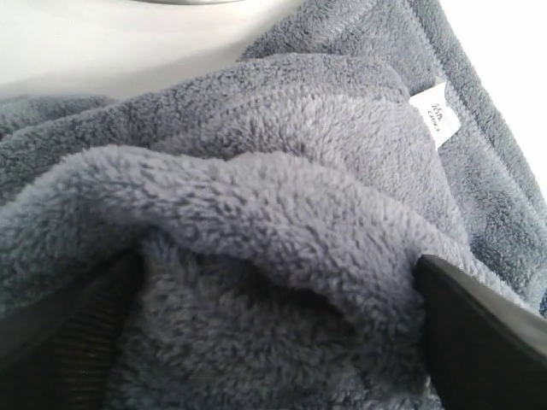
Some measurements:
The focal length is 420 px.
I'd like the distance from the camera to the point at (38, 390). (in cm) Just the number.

7.1

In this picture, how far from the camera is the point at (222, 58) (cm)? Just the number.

19.1

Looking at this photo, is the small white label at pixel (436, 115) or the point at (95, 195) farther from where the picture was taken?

small white label at pixel (436, 115)

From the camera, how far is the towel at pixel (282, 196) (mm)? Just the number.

96

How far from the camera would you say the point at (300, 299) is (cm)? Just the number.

9.7

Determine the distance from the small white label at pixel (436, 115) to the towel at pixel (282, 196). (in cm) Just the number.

14.5

